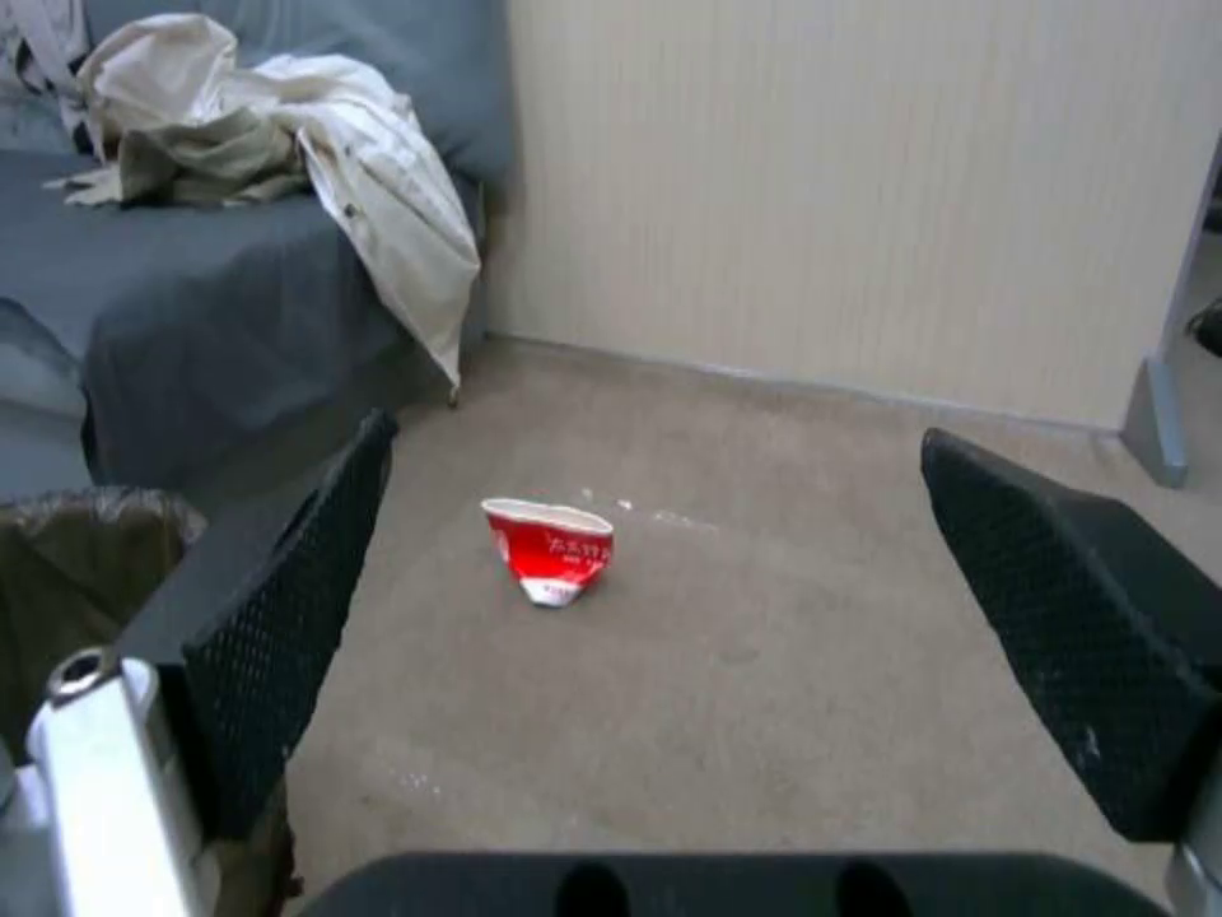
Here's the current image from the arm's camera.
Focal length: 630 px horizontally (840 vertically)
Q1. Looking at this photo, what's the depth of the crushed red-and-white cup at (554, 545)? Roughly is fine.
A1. 72 centimeters

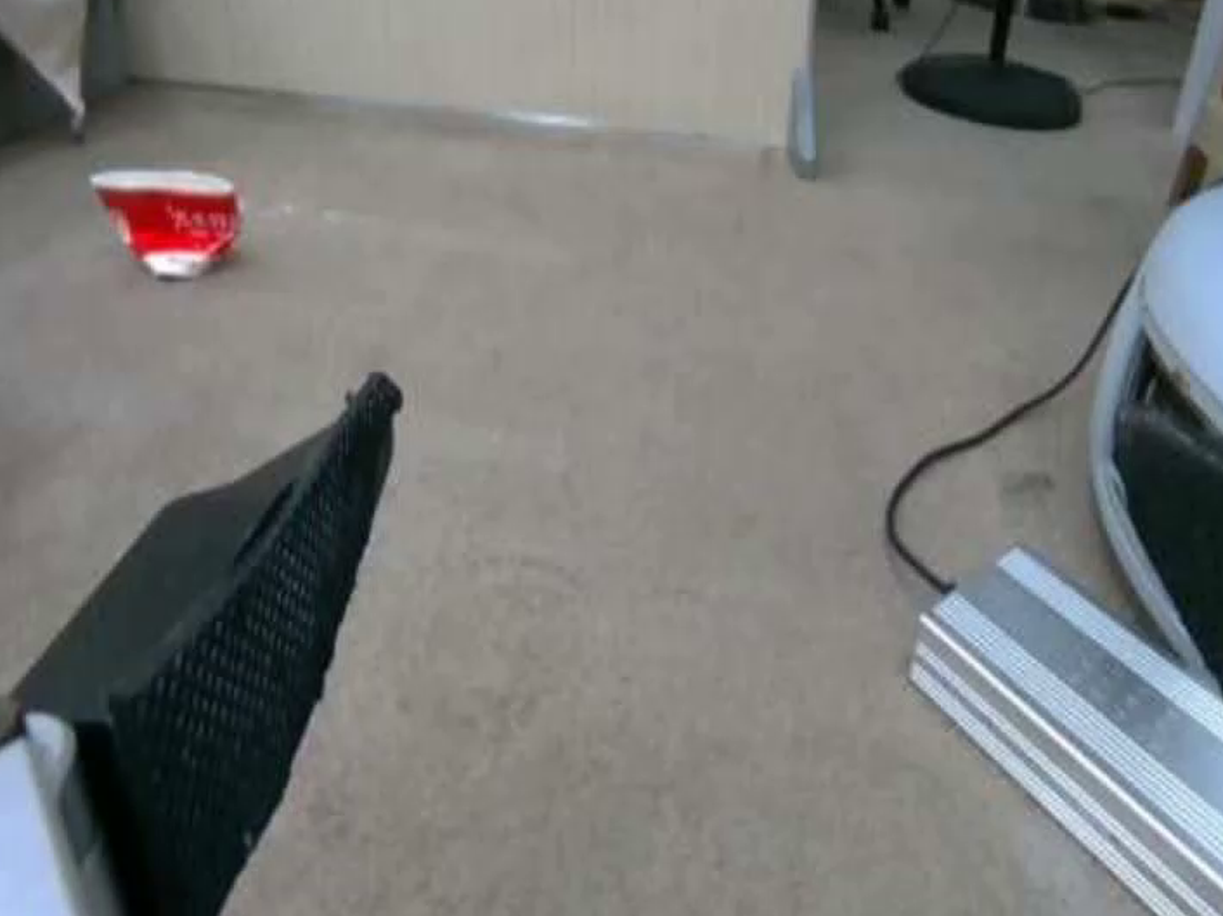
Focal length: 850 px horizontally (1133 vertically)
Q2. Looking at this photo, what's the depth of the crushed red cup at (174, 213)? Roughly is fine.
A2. 95 centimeters

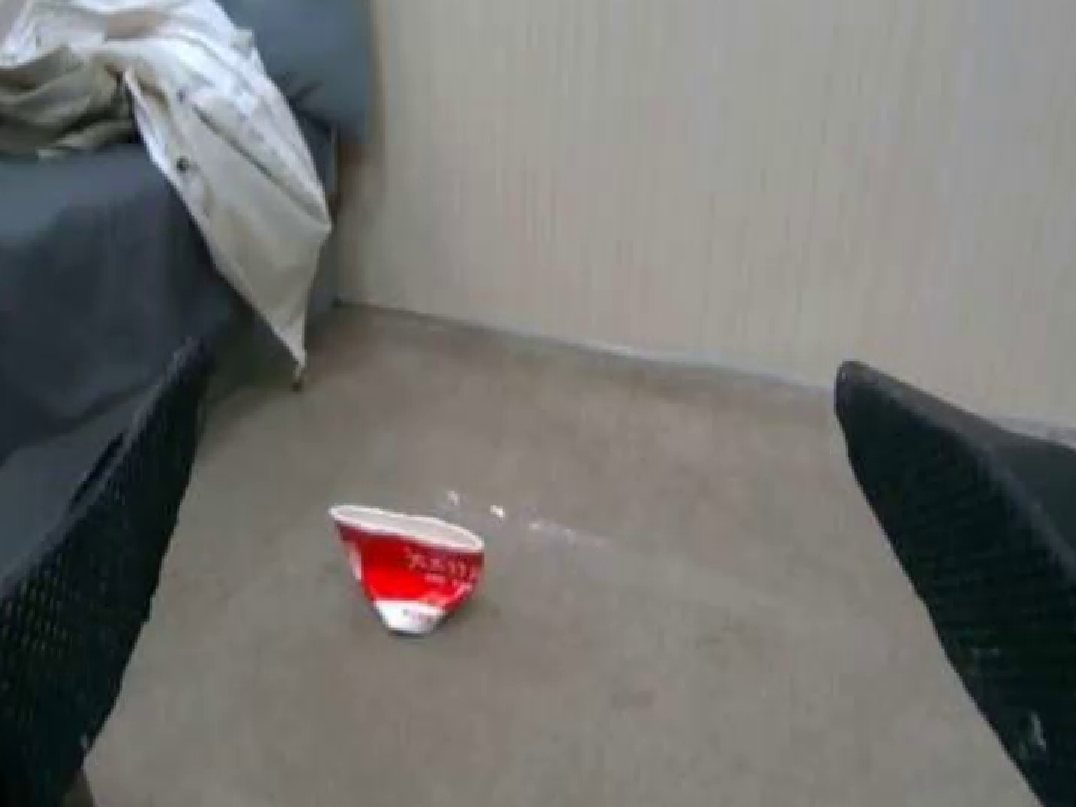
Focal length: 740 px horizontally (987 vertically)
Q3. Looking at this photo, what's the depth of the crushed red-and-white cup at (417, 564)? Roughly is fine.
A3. 72 centimeters

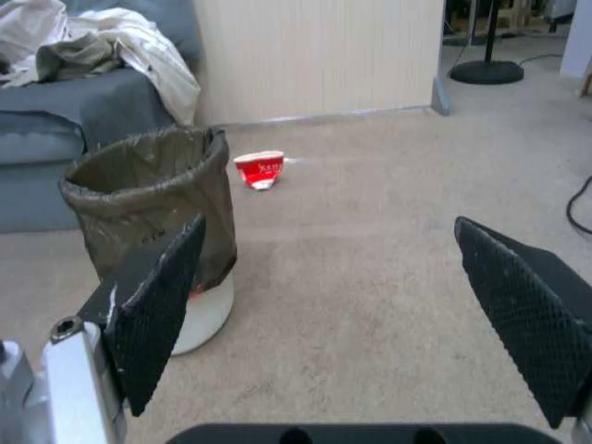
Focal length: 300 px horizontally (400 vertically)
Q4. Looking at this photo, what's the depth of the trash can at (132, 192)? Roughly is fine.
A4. 38 centimeters

